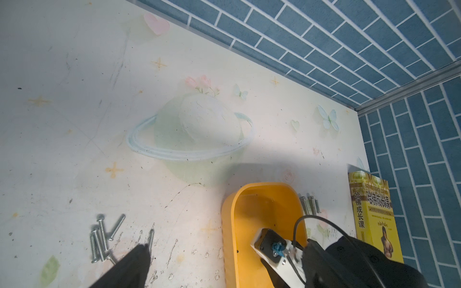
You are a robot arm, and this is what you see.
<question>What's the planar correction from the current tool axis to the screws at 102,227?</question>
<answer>left by 17.7 cm, down by 10.5 cm</answer>
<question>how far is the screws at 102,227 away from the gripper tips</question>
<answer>22.9 cm</answer>
